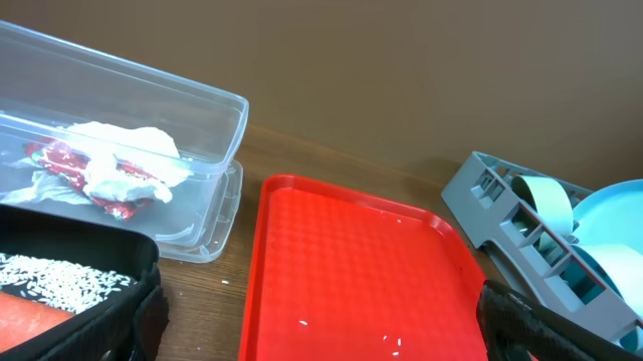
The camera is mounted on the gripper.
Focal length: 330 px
up/down in my cam frame to face the carrot
a) up
b) down

b

How far away is the red tray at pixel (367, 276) from the hand's fingertips?
a) 0.280 m
b) 0.139 m
c) 0.034 m
d) 0.069 m

a

Sideways, where's the carrot compared to the fingertips?
a) right: 0.172 m
b) left: 0.172 m

b

How far ahead of your fingertips is the carrot, counting only the way the gripper faces?
a) 0.064 m
b) 0.132 m

a

